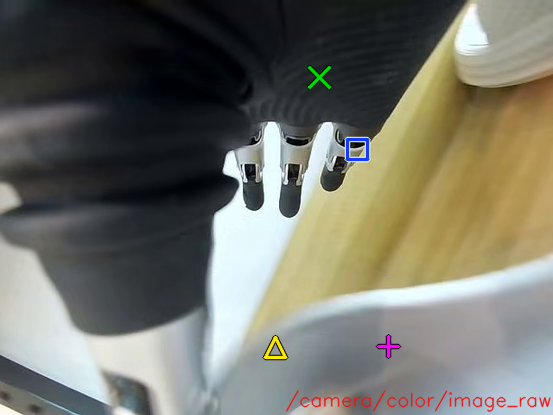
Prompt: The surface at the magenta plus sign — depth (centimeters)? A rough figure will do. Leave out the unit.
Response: 14

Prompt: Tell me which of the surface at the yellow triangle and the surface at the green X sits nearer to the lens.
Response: surface at the green X

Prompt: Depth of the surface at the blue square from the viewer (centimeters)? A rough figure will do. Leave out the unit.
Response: 12

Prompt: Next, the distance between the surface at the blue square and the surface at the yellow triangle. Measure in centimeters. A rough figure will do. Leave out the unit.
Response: 12

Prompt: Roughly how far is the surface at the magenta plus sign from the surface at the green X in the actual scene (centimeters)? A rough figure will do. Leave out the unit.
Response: 14

